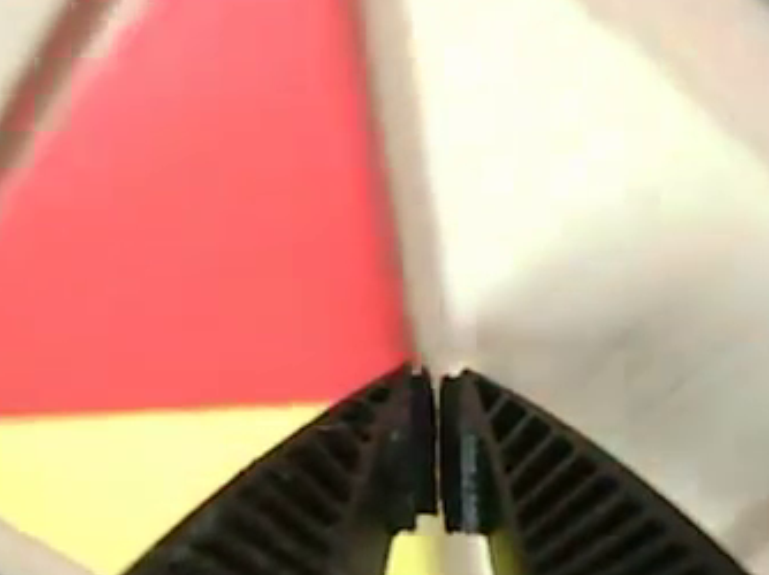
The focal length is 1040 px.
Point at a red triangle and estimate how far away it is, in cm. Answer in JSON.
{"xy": [166, 208], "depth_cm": 12.3}
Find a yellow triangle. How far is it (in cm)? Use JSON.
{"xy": [56, 477], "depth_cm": 14.3}
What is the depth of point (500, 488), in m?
0.11
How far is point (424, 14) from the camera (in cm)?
11.5
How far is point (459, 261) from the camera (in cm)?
12.9
